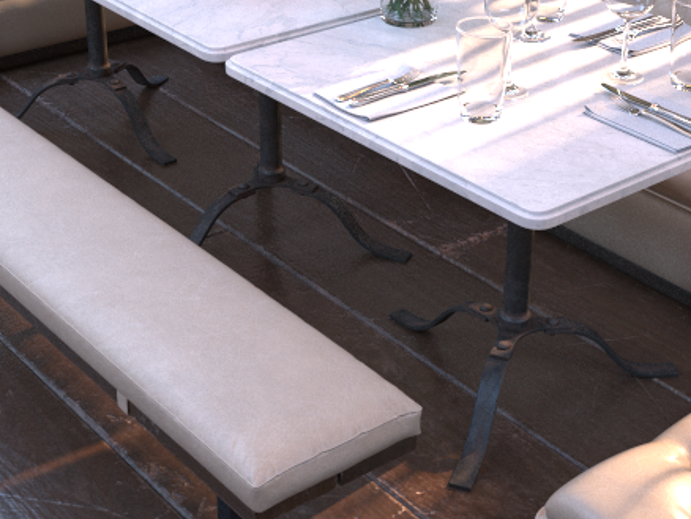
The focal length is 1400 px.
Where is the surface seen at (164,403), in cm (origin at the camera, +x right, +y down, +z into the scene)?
(-27, 21, 208)

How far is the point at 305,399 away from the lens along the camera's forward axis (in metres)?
2.06

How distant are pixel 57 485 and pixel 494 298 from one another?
1.06 meters

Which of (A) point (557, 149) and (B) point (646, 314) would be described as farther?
(B) point (646, 314)

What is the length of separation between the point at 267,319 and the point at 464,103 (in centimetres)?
47

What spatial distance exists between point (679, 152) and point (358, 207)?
1.39m

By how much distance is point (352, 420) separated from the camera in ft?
6.66

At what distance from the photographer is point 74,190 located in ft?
8.70

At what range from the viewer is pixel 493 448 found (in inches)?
103

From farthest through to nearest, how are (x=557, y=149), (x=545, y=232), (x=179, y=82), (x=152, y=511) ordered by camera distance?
(x=179, y=82) → (x=545, y=232) → (x=152, y=511) → (x=557, y=149)

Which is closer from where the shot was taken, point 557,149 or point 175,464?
point 557,149

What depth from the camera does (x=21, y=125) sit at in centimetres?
292

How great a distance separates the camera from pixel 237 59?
8.19ft

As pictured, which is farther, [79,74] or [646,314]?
[79,74]

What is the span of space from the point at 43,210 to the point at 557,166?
3.25 ft

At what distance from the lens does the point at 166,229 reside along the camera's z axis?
252 cm

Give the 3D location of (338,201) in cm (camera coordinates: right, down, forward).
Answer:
(-2, -14, 325)

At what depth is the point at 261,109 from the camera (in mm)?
3173

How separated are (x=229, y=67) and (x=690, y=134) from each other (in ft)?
2.70

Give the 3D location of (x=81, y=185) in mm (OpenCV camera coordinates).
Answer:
(-504, -142, 2670)

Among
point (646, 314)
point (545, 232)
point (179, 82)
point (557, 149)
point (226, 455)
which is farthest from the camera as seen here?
point (179, 82)

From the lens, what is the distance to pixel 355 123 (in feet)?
7.40

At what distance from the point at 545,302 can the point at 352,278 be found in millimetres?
435
